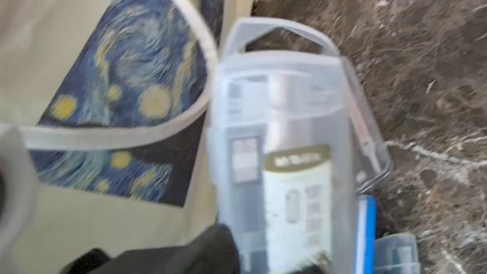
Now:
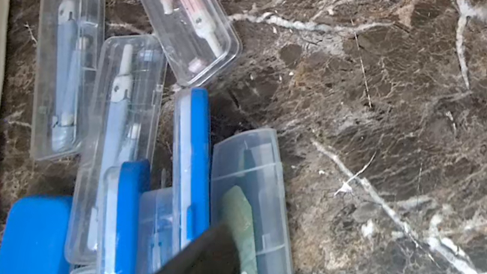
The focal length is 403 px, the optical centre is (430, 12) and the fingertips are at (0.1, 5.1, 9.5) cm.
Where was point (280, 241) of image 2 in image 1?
out of view
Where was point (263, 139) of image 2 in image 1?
[406, 242]
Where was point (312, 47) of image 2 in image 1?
[444, 174]
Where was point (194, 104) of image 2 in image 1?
[368, 209]
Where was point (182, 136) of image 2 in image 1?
[358, 230]
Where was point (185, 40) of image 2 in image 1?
[355, 157]
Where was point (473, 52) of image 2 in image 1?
out of view
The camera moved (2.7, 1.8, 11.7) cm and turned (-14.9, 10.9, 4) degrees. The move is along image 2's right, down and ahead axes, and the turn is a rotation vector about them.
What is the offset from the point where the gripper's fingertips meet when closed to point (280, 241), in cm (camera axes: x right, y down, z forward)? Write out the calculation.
Match in image 1: out of view, so can't triangulate
Depth ≈ 23.9 cm
Right of the camera ≈ -8.9 cm
Down from the camera ≈ 12.7 cm
Offset = (right, down, depth) - fingertips = (-8.9, 12.7, 23.9) - (0.1, 5.1, 9.5) = (-9.0, 7.6, 14.4) cm
Would the fingertips close on that exact spot? no
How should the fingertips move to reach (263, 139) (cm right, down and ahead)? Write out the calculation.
Match in image 1: (406, 242)
Lens distortion: small
With the camera's turn undone = (406, 242) rotated by (14.9, -10.9, -4) degrees = (345, 126)
Parallax in x = 345 - 263 = 82 px
Pixels from centre = 345 - 430 = -85 px
Depth = (focal length * move right - pixels from centre * move ahead) / parallax = (403 * 2.7 - (-85) * 11.7) / 82 = (1088.1 - (-994.5)) / 82 = 2082.6 / 82 = 25.4 cm
Right of the camera ≈ -10.6 cm
Down from the camera ≈ 7.5 cm
Offset = (right, down, depth) - fingertips = (-10.6, 7.5, 25.4) - (0.1, 5.1, 9.5) = (-10.7, 2.4, 15.9) cm
Would the fingertips close on that exact spot? no
